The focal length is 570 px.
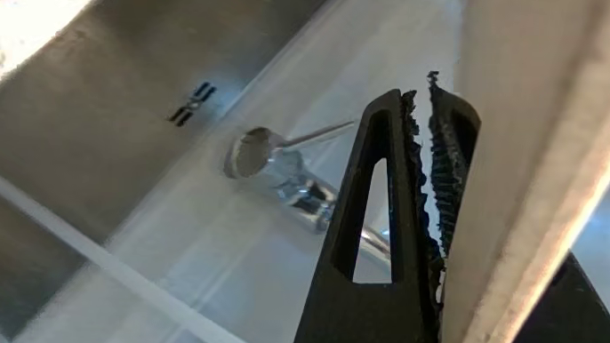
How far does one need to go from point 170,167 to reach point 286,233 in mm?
143

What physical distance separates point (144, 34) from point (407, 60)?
303mm

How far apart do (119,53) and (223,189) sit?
0.558 ft

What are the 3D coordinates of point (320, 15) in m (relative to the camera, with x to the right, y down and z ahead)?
(0.016, -0.162, 0.588)

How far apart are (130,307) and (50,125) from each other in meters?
0.189

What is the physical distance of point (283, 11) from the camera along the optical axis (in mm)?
592

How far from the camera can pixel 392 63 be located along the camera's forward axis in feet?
2.247

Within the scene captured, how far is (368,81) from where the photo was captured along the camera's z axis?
0.675m

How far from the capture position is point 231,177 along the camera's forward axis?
1.934ft

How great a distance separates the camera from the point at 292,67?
1.893 feet

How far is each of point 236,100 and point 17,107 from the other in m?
0.207

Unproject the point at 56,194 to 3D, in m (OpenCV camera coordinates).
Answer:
(-0.220, 0.019, 0.542)

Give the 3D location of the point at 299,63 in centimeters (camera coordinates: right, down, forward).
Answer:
(-0.6, -11.0, 58.5)

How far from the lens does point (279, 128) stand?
2.021 feet

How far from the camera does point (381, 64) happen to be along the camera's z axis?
2.243ft

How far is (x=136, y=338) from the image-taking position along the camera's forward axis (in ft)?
1.903

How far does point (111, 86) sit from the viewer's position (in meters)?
0.575

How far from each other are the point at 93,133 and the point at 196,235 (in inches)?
5.53
